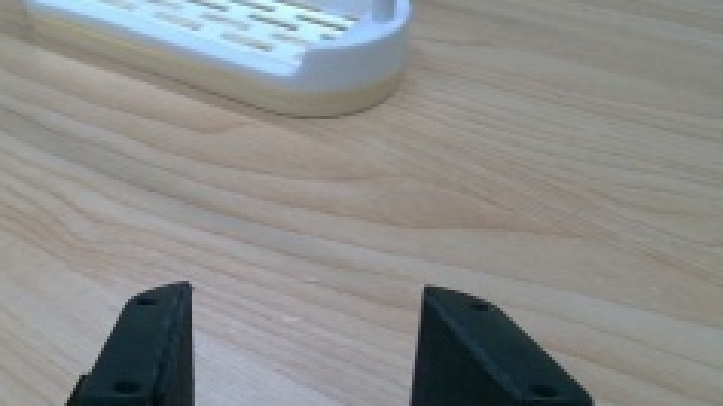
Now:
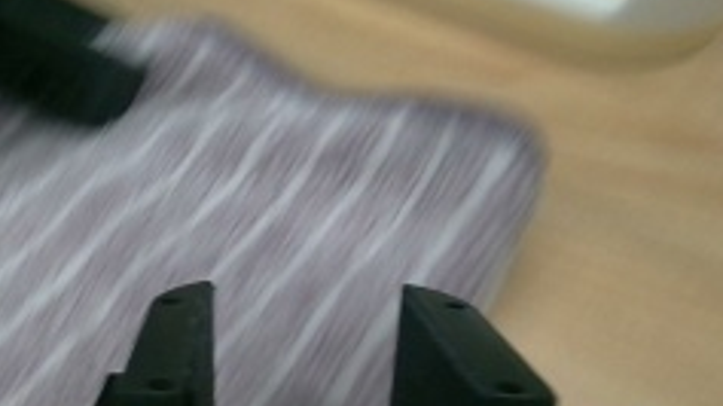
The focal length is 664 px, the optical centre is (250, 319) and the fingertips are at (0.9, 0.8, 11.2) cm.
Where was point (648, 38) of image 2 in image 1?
[325, 92]
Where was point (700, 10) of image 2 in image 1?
[363, 70]
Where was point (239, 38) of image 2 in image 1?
[1, 107]
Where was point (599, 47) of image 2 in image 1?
[290, 100]
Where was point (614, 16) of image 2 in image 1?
[294, 75]
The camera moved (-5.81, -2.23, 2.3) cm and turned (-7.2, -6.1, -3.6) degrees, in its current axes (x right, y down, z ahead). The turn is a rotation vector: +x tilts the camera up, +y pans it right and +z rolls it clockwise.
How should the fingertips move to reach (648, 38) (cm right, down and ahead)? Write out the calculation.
Match in image 1: (325, 92)
Lens distortion: small
Without the rotation = (325, 92) rotated by (7.2, 6.1, 3.6) degrees = (422, -4)
Shift in x = 422 - 648 = -226 px
Pixels from centre = 422 - 250 = 172 px
Depth = (focal length · move right - pixels from centre · move ahead) / shift = (664 · (-5.81) - 172 · 2.3) / (-226) = (-3857.84 - 395.6) / (-226) = -4253.44 / (-226) = 18.8 cm
Right of the camera ≈ 11.4 cm
Down from the camera ≈ -8.1 cm
Offset = (right, down, depth) - fingertips = (11.4, -8.1, 18.8) - (0.9, 0.8, 11.2) = (10.5, -8.9, 7.6) cm
Is that point where the fingertips would close? no
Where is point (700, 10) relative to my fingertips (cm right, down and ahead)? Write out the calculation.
Match in image 1: (363, 70)
Lens distortion: small
Without the rotation = (363, 70) rotated by (7.2, 6.1, 3.6) degrees = (466, -28)
Shift in x = 466 - 700 = -234 px
Pixels from centre = 466 - 250 = 216 px
Depth = (focal length · move right - pixels from centre · move ahead) / shift = (664 · (-5.81) - 216 · 2.3) / (-234) = (-3857.84 - 496.8) / (-234) = -4354.64 / (-234) = 18.6 cm
Right of the camera = (x - centre x) · depth / focal length = (700 - 250) · 18.6 / 664 = 12.6 cm
Down from the camera = (y - centre y) · depth / focal length = (10 - 319) · 18.6 / 664 = -8.7 cm
Offset = (right, down, depth) - fingertips = (12.6, -8.7, 18.6) - (0.9, 0.8, 11.2) = (11.7, -9.5, 7.4) cm
Is that point where the fingertips would close? no
